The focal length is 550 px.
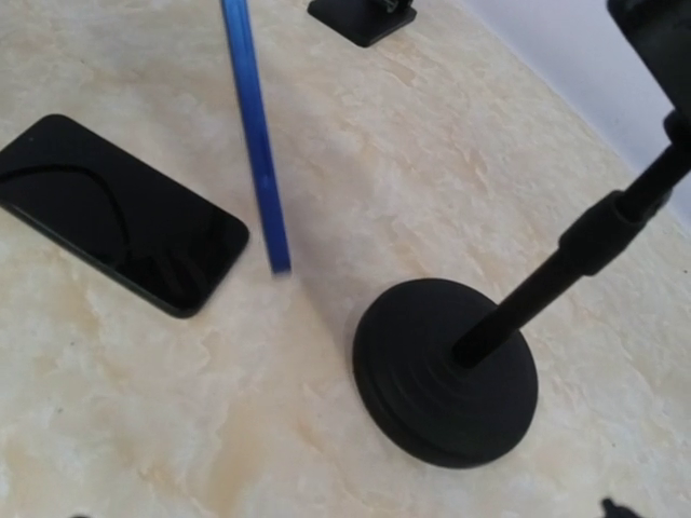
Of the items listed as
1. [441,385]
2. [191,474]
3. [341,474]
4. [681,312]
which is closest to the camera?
[191,474]

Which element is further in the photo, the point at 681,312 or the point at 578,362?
the point at 681,312

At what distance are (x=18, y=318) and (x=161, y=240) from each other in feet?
0.275

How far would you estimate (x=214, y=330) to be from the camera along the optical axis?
0.902ft

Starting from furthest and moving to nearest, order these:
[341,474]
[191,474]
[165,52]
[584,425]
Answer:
[165,52]
[584,425]
[341,474]
[191,474]

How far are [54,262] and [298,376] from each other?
139 millimetres

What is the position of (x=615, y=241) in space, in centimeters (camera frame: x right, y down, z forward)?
(10.4, -0.7, 19.4)

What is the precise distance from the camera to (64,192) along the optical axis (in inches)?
11.03

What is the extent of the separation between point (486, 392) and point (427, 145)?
8.39 inches

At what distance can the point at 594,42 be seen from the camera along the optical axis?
540mm

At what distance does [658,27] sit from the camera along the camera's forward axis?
0.137 metres

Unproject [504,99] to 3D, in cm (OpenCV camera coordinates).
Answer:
(16.0, -15.5, 51.1)

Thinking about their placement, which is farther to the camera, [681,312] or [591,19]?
[591,19]

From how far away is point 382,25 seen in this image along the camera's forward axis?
19.61 inches

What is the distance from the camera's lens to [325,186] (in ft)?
1.181

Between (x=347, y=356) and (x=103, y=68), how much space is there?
25.8cm

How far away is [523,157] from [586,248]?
28.2 centimetres

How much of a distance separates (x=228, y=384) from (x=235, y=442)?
2.9 cm

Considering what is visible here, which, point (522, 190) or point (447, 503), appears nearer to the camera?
point (447, 503)

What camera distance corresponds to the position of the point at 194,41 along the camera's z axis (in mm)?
404

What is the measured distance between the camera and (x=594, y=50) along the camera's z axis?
1.783 feet

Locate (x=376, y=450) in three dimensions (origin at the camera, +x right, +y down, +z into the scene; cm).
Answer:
(1.8, 9.6, 26.7)

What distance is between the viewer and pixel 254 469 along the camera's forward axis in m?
0.241
